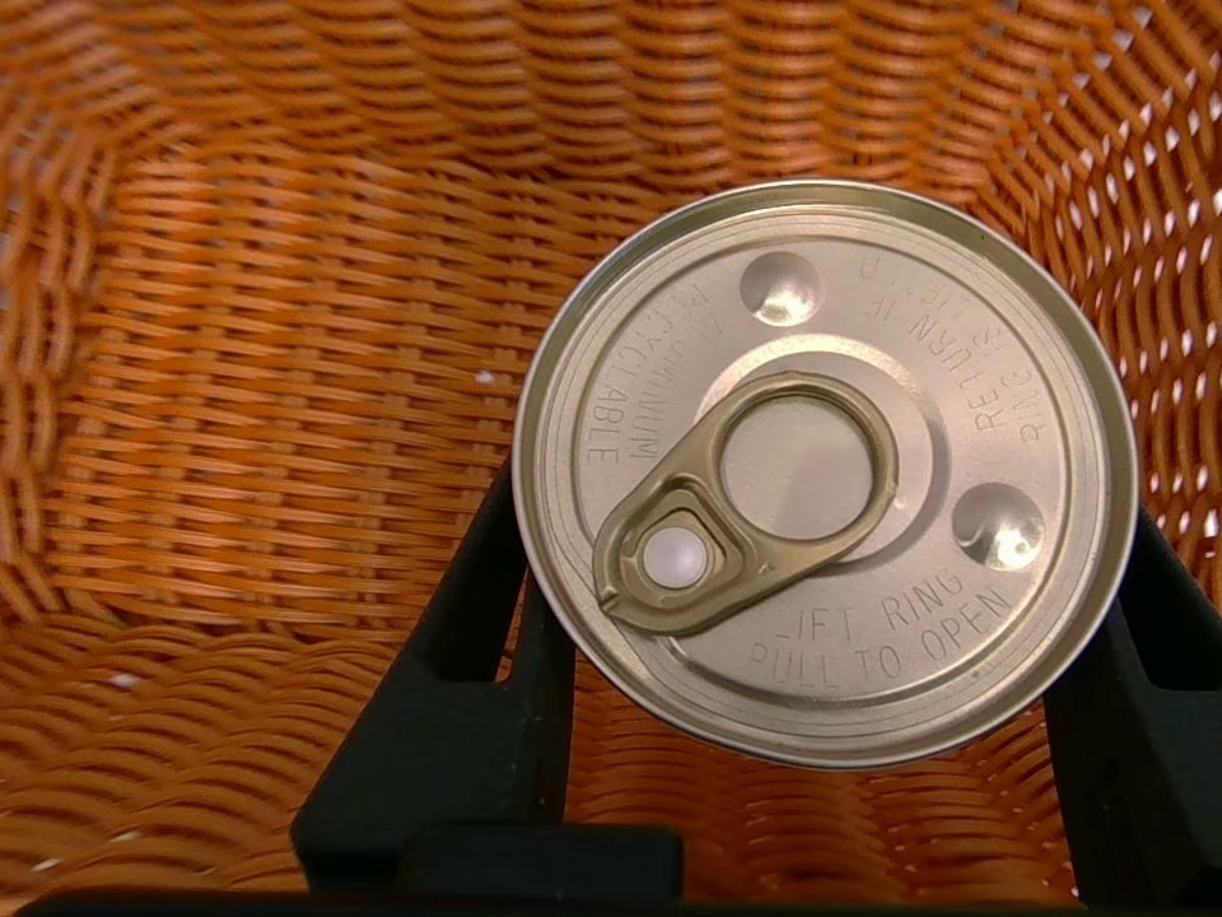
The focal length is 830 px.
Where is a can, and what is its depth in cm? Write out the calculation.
Pixel: (825, 473)
Edges: (526, 384), (1126, 561)
Size in pixels = √((1126 − 526)² + (561 − 384)²) = 626 px
Physical size ≈ 7.2 cm
Depth = focal length × physical size / size in pixels = 830 × 7.2 / 626 = 9.5 cm
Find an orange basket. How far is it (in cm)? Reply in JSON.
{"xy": [265, 205], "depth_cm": 20.8}
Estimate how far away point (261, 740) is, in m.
0.151
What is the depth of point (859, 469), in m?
0.095
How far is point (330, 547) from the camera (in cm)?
19.3
